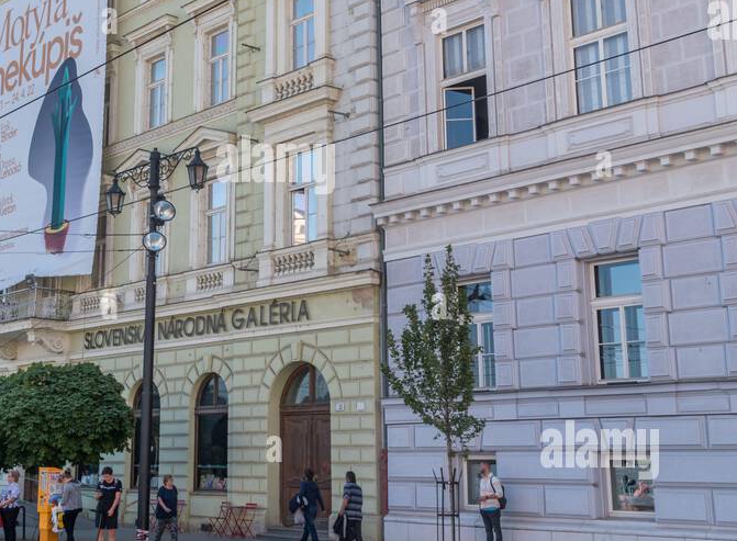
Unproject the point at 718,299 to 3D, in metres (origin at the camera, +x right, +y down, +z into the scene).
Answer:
(5.58, 0.44, 18.15)

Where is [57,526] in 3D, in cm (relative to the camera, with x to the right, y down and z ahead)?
(-623, 512, 2180)

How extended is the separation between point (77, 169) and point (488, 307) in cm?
1559

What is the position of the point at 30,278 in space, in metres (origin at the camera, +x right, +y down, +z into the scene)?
(-10.44, 0.25, 33.19)

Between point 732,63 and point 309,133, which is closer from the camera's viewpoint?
point 732,63

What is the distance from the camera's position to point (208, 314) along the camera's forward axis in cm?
2814

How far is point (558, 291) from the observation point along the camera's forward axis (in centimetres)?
2025

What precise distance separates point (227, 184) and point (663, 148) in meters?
13.1

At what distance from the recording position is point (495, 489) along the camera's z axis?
794 inches

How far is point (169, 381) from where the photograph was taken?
95.4ft

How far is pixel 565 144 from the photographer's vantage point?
67.0 feet

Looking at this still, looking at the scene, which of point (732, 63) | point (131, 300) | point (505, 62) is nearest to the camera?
point (732, 63)

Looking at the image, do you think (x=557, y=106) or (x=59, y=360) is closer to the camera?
(x=557, y=106)

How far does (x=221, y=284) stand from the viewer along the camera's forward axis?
27896 mm

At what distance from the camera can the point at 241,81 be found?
28266mm

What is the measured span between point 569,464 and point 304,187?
972cm

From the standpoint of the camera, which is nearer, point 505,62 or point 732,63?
point 732,63

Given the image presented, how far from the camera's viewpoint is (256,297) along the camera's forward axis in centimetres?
2641

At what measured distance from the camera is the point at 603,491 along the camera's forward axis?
19481mm

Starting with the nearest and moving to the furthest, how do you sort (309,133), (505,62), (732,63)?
1. (732,63)
2. (505,62)
3. (309,133)

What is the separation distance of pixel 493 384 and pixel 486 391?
247 millimetres

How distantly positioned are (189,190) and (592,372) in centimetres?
1375

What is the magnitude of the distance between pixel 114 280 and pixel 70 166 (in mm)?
3868
